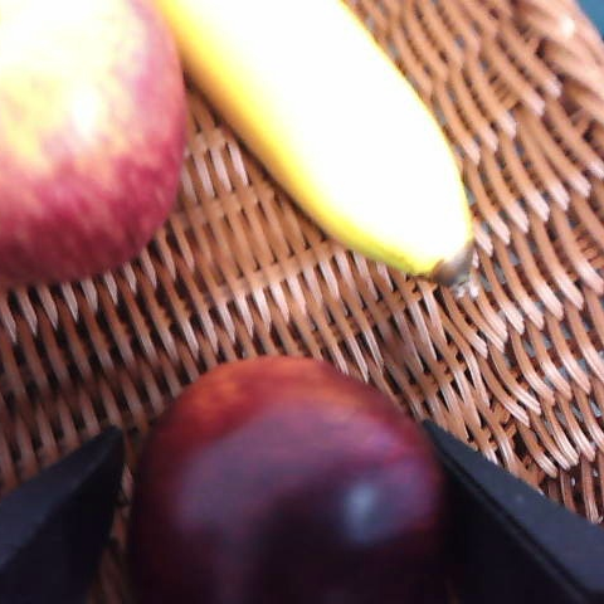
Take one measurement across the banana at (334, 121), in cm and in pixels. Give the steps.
Real size ≈ 3.7 cm
Opposite edges: (270, 173), (397, 71)
Size in pixels = √((397 − 270)² + (173 − 71)²) = 163 px
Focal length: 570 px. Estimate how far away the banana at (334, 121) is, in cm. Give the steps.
Distance from the camera = focal length × real size / size in pixels = 570 × 3.7 / 163 = 12.9 cm
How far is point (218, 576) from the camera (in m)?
0.082
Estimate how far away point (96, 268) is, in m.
0.114
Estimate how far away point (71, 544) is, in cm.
9.7
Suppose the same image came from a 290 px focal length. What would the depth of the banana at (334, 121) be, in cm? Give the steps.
Distance from the camera = focal length × real size / size in pixels = 290 × 3.7 / 163 = 6.6 cm
